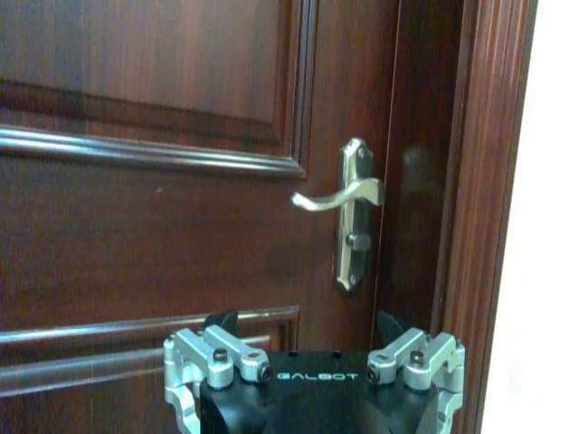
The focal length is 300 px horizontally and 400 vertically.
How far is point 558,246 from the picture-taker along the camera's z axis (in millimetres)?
399

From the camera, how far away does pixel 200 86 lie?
1.005 ft

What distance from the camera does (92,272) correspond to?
0.941 feet

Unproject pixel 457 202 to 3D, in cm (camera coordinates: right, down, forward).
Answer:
(17.1, -1.4, 30.8)

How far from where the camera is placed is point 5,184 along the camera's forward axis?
0.838 ft

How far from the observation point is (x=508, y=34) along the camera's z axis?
296mm

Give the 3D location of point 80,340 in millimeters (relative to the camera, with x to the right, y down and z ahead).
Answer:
(-214, 90, 290)

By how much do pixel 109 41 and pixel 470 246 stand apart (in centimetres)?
39.1

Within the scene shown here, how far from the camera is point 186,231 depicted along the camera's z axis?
1.034ft

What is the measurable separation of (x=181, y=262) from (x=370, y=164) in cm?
24.4

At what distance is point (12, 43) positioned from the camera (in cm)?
24.8

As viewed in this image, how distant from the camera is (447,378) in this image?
0.476 ft

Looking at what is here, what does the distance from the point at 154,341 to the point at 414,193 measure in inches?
12.64

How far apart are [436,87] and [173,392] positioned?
0.333 metres

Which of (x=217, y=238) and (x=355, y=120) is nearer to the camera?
(x=217, y=238)

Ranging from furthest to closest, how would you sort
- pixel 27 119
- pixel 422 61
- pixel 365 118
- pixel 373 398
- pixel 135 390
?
pixel 365 118 → pixel 422 61 → pixel 135 390 → pixel 27 119 → pixel 373 398

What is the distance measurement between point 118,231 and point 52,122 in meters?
0.092

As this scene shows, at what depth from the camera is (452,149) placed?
1.015 feet

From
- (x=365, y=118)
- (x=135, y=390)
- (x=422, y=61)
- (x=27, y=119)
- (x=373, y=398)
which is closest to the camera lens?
(x=373, y=398)

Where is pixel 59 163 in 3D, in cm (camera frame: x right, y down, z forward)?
(-21.7, -4.0, 26.7)

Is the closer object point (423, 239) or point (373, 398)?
point (373, 398)

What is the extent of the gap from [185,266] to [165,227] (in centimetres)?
3.8

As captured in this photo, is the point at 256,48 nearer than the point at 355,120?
Yes
